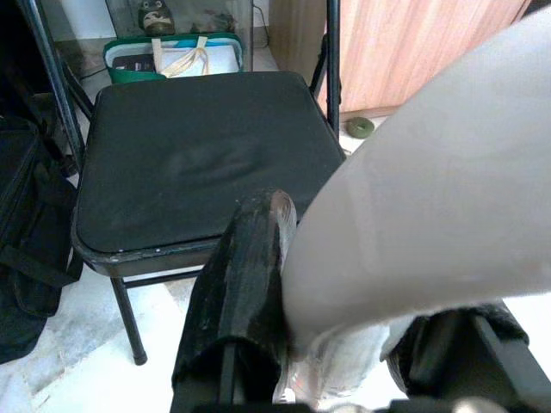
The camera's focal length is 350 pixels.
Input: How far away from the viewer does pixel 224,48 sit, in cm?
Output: Roughly 107.5 cm.
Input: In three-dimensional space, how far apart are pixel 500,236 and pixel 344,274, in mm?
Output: My estimate is 27 mm.
